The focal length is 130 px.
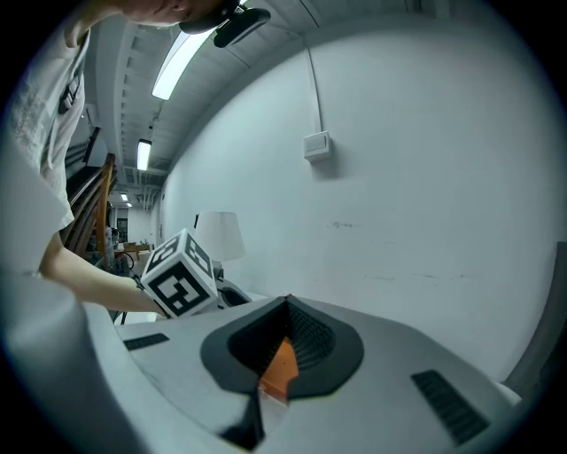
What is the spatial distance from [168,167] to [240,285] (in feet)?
10.918

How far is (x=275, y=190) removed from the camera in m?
0.522

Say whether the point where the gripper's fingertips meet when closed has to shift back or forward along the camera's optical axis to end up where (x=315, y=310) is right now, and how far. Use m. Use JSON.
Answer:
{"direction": "back", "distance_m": 0.025}

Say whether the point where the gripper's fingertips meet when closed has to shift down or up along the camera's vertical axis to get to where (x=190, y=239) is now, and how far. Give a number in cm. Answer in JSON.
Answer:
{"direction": "up", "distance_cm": 4.0}

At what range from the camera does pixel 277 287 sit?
0.519m

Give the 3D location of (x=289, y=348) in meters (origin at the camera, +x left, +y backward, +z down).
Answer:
(-0.008, -0.261, 0.290)

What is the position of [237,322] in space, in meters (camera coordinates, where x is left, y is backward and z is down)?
(0.029, -0.068, 0.056)

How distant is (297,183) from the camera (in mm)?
468

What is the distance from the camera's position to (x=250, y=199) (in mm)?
609

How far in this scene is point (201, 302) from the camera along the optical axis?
12.0cm

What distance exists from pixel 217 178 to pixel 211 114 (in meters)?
0.910

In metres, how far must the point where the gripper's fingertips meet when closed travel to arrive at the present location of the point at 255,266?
0.515

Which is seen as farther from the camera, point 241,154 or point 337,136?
point 241,154

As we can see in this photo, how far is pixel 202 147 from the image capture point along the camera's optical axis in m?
1.028

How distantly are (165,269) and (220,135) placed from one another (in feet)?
3.671

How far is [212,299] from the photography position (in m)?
0.125

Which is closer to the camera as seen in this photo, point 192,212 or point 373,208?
point 373,208

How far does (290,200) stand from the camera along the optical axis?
48.5cm

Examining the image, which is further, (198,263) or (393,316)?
(393,316)

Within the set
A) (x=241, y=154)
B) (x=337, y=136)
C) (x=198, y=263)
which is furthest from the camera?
(x=241, y=154)

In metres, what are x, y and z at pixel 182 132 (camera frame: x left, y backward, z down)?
(1.654, -1.533, -1.541)

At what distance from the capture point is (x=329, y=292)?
0.401 metres

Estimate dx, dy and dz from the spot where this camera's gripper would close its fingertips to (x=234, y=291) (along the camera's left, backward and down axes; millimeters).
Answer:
(85, -111, 57)

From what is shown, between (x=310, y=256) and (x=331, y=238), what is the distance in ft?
0.317

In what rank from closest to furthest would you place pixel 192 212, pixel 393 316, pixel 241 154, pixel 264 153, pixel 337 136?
1. pixel 393 316
2. pixel 337 136
3. pixel 264 153
4. pixel 241 154
5. pixel 192 212

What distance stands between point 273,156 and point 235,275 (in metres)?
0.625

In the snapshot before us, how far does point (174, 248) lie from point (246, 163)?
630 millimetres
